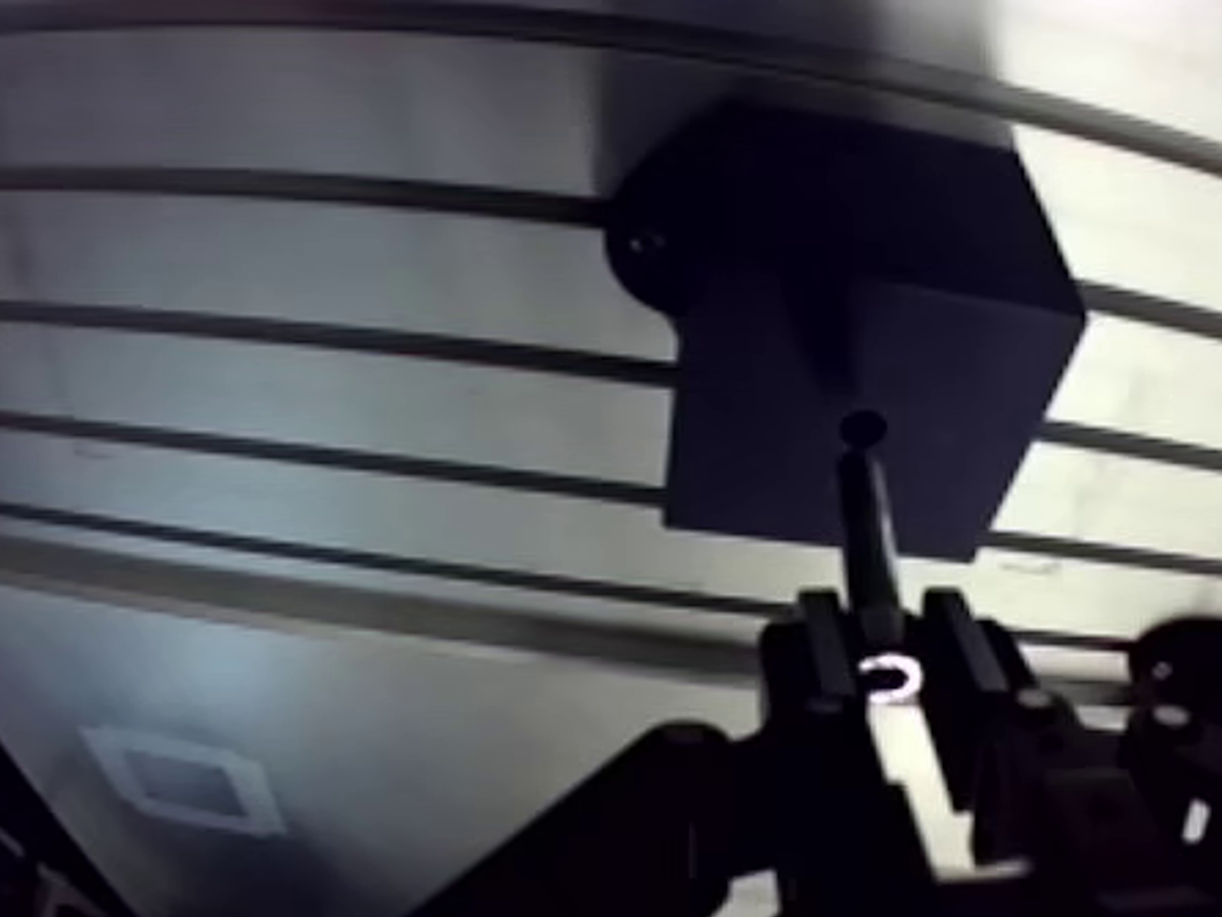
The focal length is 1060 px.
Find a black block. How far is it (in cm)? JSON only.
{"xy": [855, 300], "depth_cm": 19.1}
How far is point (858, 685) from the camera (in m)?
0.14
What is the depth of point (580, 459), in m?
0.32
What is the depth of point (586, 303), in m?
0.28
